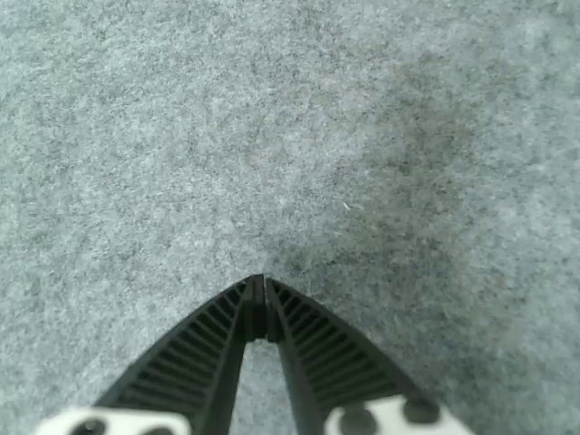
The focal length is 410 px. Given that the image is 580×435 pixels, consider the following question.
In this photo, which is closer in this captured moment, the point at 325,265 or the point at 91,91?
the point at 325,265

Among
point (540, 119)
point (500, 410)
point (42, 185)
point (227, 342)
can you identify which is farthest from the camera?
point (42, 185)

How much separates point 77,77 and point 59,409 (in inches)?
5.89

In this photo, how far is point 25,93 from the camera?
20.3cm

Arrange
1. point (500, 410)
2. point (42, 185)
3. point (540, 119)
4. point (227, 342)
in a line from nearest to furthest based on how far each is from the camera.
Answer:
point (227, 342)
point (500, 410)
point (540, 119)
point (42, 185)

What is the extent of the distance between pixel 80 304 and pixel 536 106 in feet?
0.654

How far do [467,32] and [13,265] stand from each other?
0.219m

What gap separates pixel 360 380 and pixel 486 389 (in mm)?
79

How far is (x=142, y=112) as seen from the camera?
0.189 meters

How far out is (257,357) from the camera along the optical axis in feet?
0.498

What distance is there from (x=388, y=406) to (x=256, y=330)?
54 mm

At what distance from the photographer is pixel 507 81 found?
16.5 cm

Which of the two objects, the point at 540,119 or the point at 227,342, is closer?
the point at 227,342

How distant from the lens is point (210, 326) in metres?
0.106

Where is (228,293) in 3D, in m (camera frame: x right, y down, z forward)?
(-0.018, 0.022, 0.120)

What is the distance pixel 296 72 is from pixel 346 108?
29 millimetres

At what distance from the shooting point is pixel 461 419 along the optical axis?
0.447 ft

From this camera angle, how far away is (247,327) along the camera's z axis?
11.6cm

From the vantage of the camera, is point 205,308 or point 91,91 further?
point 91,91

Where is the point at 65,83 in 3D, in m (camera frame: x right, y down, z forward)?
(-0.109, -0.066, 0.201)

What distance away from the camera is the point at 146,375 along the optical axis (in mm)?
86

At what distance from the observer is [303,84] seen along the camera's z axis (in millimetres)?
180

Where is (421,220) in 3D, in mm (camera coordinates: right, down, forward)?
(51, 1, 156)
